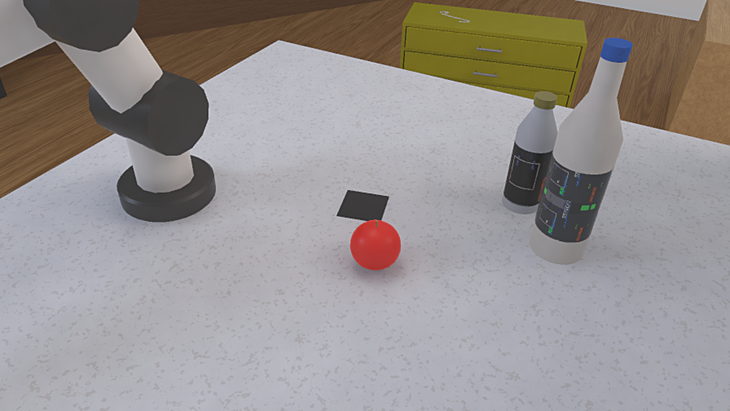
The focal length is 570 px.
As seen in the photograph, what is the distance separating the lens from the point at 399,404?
607mm

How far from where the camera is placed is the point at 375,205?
2.889 feet

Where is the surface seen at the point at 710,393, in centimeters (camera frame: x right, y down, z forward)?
(37.9, 20.7, 62.8)

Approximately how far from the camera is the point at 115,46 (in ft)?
2.202

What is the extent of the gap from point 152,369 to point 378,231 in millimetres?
311

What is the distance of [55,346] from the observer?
653 mm

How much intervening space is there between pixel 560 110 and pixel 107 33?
85.6 centimetres

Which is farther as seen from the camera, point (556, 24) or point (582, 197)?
point (556, 24)

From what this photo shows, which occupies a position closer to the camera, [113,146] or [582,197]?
[582,197]

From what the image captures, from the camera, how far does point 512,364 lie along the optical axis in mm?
651

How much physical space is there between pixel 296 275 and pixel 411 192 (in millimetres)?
255

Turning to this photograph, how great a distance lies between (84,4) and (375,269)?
17.81 inches

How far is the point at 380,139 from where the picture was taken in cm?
104.1

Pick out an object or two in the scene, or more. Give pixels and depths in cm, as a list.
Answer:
- bottle (582, 163): 69.1 cm
- tile (362, 205): 87.8 cm

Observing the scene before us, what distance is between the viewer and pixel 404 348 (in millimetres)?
665

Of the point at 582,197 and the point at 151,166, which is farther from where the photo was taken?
the point at 151,166

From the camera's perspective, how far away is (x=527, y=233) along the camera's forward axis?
0.839 m

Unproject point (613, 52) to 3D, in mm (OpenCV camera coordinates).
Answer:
(274, -168, 629)
